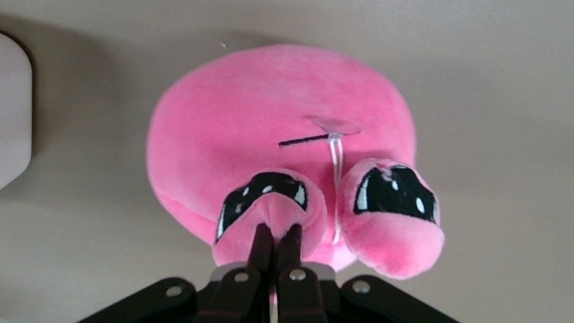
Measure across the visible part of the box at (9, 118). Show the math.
True span ≈ 16.4 cm
Edges: (9, 35), (9, 182)
Apparent span = 182 - 35 = 147 px
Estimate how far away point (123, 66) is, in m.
0.458
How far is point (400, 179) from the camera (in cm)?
18.3
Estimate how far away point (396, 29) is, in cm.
42.8
